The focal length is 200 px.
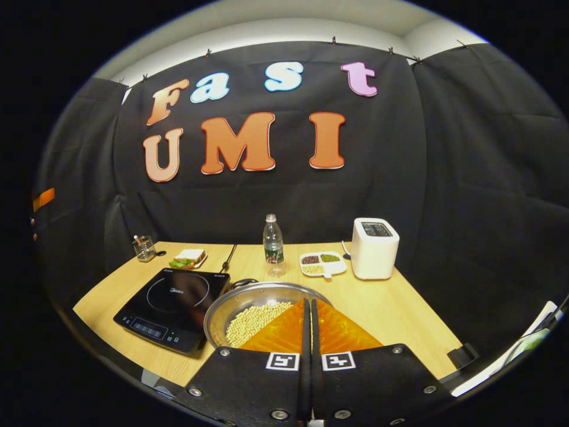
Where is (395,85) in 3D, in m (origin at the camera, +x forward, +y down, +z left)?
(0.619, -0.749, -0.524)

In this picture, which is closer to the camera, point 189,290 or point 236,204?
point 189,290

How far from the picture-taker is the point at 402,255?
0.820 meters

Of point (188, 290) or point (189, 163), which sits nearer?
point (188, 290)

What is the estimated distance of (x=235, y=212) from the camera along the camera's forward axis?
841 millimetres

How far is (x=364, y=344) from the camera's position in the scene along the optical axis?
0.071m

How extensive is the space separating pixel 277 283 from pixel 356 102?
0.867m

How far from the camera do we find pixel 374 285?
466mm

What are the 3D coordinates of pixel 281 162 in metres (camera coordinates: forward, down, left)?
(0.778, -0.245, 0.017)

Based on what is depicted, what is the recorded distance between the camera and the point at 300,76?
0.651m

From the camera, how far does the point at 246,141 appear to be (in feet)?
2.454

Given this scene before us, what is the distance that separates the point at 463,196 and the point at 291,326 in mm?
853

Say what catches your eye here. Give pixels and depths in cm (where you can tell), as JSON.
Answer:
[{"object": "white toaster", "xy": [373, 247], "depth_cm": 46.5}, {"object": "black induction cooktop", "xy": [171, 298], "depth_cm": 37.4}, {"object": "table", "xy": [402, 314], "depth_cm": 32.5}, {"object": "water bottle", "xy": [273, 242]}, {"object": "steel pot", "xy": [241, 305], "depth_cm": 38.5}, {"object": "glass holder", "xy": [146, 247]}]

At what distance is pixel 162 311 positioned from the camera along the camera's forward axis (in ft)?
1.054

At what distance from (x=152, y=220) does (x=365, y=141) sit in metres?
1.170

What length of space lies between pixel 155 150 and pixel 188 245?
57.0cm

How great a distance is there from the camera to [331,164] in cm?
77.2

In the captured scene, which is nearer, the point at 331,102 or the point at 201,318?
the point at 201,318
